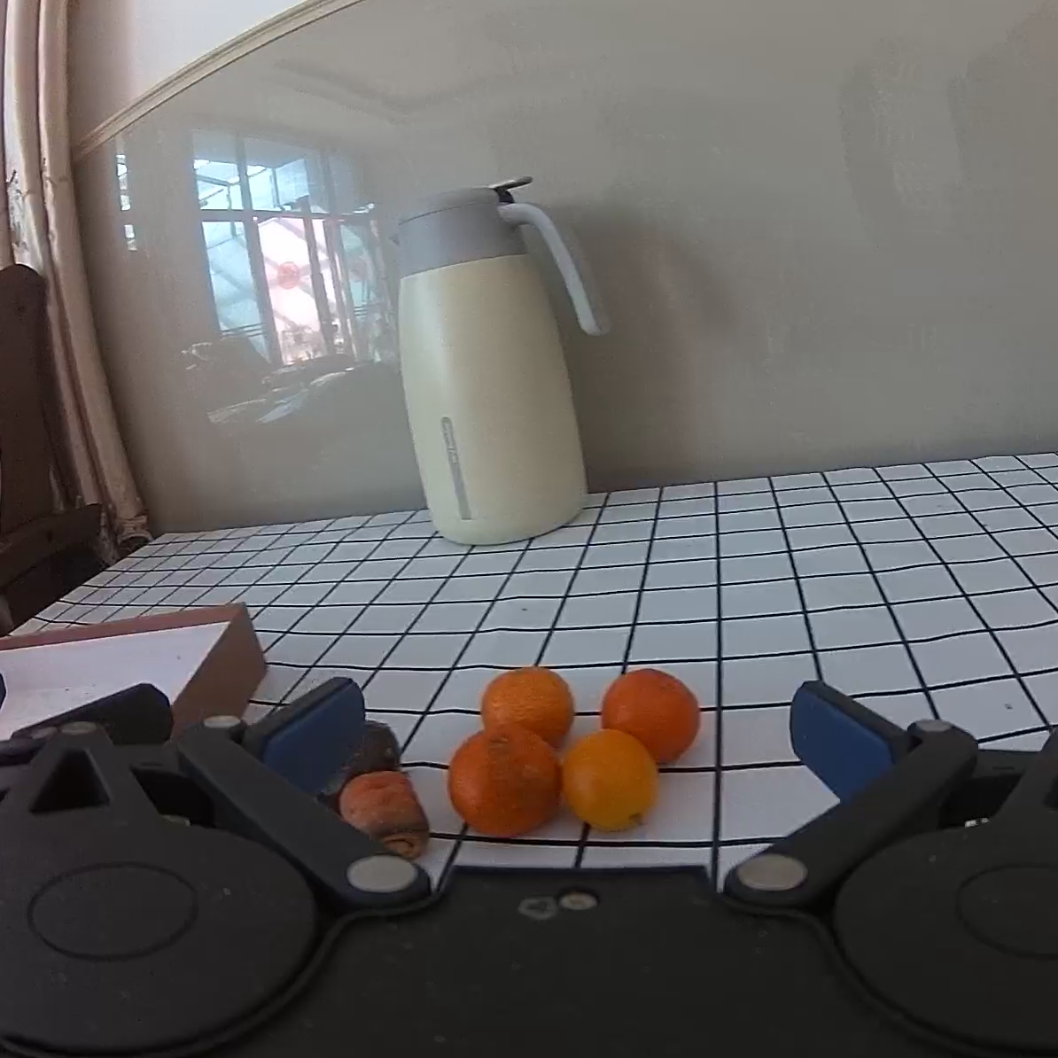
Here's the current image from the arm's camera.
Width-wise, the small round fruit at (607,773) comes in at 3 cm.
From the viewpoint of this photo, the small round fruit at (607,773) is 21 cm away.
